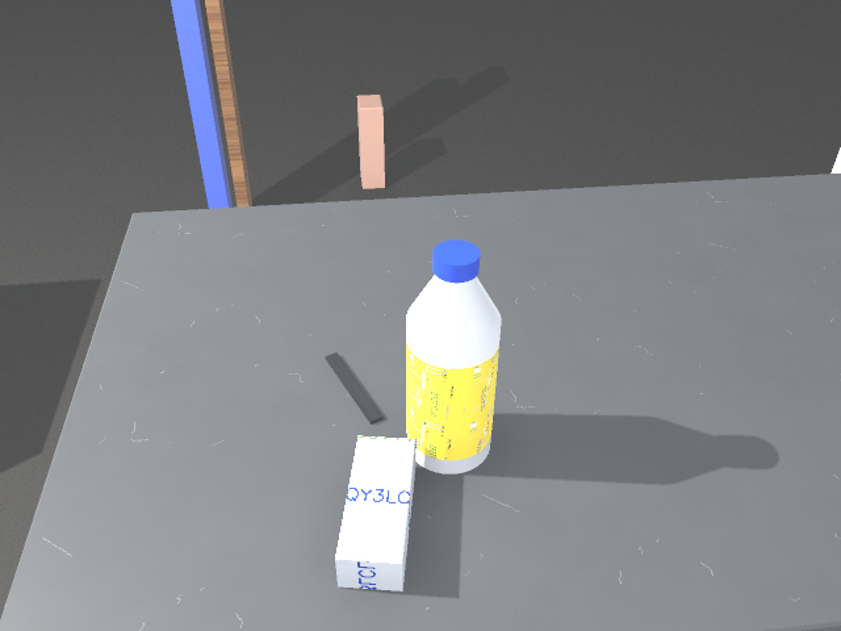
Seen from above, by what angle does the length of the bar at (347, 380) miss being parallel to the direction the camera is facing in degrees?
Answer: 29°
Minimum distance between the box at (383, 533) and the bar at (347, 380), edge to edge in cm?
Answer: 4.1 cm
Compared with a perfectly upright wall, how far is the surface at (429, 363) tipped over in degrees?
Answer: 0°
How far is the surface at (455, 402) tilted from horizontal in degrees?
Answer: 90°
